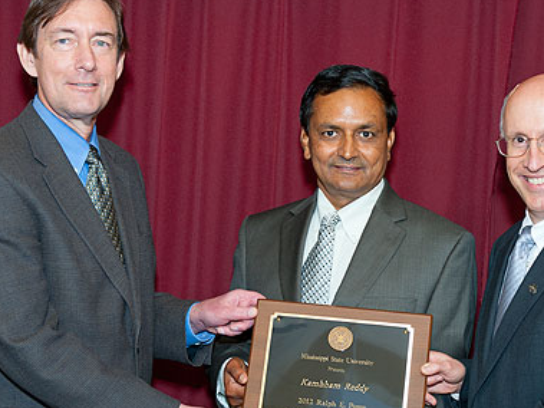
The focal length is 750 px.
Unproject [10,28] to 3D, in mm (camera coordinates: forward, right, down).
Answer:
(3539, -1199, -807)

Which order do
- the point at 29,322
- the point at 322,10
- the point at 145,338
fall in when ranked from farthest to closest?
the point at 322,10
the point at 145,338
the point at 29,322

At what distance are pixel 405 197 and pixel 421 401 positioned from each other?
4.47 feet

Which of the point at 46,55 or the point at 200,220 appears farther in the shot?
the point at 200,220

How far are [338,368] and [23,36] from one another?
1.39 meters

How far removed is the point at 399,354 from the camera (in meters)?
2.15

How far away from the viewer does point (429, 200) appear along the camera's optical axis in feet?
10.9

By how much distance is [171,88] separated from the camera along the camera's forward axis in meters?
3.47

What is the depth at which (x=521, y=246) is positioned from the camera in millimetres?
2279

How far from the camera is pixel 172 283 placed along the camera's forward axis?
348cm

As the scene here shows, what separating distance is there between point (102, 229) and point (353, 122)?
3.04 ft

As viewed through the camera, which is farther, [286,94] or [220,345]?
[286,94]

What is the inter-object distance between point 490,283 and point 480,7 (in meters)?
1.43

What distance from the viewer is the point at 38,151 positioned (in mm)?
2183

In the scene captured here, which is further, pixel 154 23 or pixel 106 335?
pixel 154 23

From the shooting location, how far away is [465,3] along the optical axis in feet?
10.7

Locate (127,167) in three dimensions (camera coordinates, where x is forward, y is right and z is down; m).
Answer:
(2.62, -0.50, -0.13)

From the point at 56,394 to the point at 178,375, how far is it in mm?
1511

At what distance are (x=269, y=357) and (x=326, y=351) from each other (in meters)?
0.17

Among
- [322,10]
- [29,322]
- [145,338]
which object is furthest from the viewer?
[322,10]

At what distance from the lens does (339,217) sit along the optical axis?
2.56 metres

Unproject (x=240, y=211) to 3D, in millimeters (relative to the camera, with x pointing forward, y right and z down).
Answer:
(3429, -143, 36)

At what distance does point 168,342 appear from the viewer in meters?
2.67
